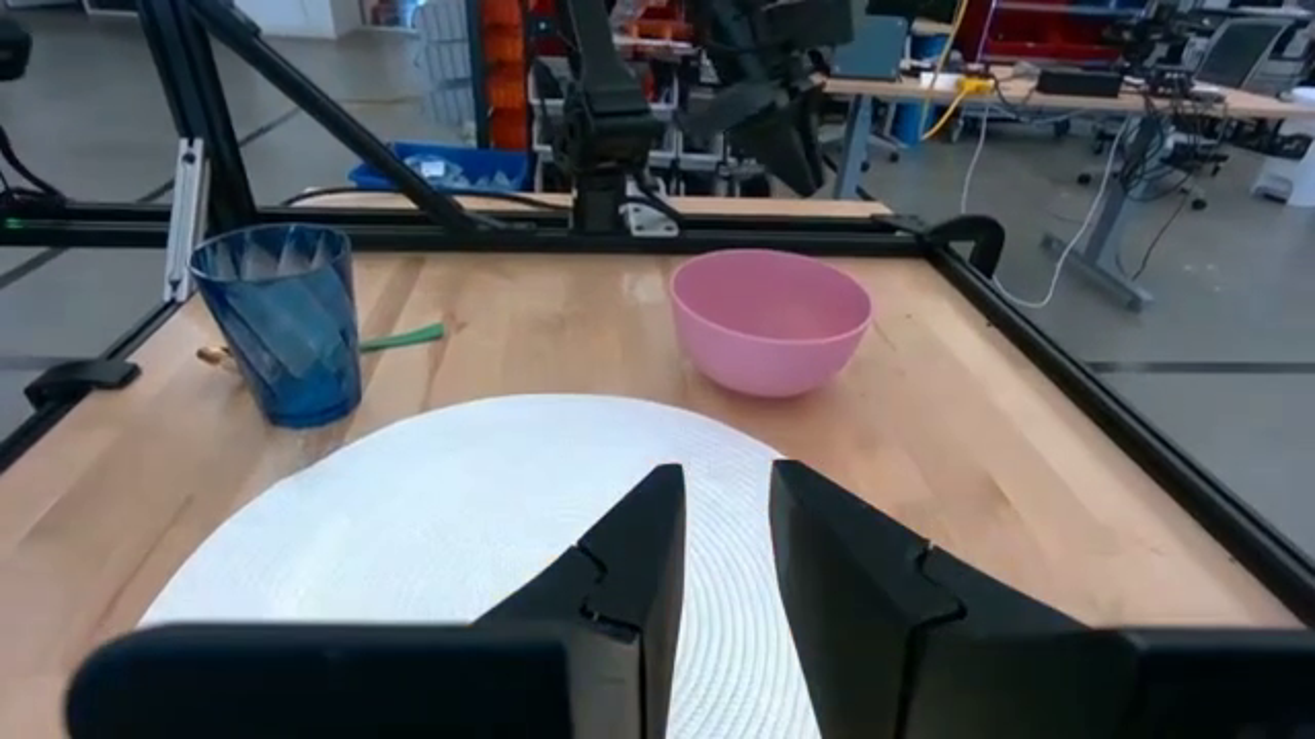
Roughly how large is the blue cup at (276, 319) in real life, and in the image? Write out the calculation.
Actual span ~ 13.2 cm
Edge pixels: (267, 225), (287, 426)
Apparent span = sqrt((287 - 267)**2 + (426 - 225)**2) = 202 px
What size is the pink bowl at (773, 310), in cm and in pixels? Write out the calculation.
Actual span ~ 14.2 cm
Edge pixels: (677, 324), (868, 324)
Apparent span = 868 - 677 = 191 px
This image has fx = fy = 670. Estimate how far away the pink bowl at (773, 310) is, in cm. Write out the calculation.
Distance from the camera = focal length * actual span / apparent span = 670 * 14.2 / 191 = 49.8 cm
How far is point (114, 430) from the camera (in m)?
0.42
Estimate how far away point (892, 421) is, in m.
0.48
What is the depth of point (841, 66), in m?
2.14
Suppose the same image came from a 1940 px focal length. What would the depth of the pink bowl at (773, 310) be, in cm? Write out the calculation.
Distance from the camera = focal length * actual span / apparent span = 1940 * 14.2 / 191 = 144.2 cm
